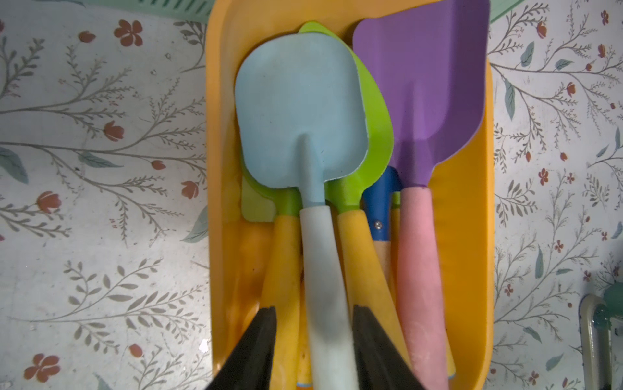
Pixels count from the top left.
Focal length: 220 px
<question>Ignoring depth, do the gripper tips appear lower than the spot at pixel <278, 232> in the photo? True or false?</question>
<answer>True.</answer>
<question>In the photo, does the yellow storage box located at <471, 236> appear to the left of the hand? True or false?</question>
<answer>False.</answer>
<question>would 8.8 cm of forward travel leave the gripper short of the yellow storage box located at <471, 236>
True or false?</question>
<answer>False.</answer>
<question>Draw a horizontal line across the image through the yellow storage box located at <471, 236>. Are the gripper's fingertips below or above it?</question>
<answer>Below.</answer>
